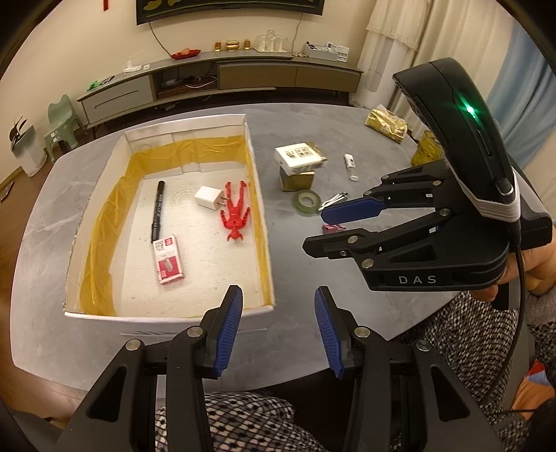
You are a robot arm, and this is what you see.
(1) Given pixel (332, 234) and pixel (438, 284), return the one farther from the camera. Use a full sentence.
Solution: Of pixel (332, 234) and pixel (438, 284), the one sitting further away is pixel (332, 234).
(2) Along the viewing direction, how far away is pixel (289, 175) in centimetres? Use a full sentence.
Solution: Relative to the camera, pixel (289, 175) sits at a depth of 34.0 cm.
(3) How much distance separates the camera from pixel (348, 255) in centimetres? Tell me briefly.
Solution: From the lens, pixel (348, 255) is about 14.0 cm away.
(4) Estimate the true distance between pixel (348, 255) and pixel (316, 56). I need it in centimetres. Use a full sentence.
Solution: A straight line from pixel (348, 255) to pixel (316, 56) would be 194.6 cm long.
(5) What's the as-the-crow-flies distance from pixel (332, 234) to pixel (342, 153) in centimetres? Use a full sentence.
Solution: In the real scene, pixel (332, 234) and pixel (342, 153) are separated by 39.9 cm, point to point.
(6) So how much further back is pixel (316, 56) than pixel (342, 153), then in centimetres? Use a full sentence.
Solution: The depth of pixel (316, 56) minus the depth of pixel (342, 153) comes out to 83.6 cm.
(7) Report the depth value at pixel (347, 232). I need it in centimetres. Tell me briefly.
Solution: The distance from the camera to pixel (347, 232) is 14.1 cm.
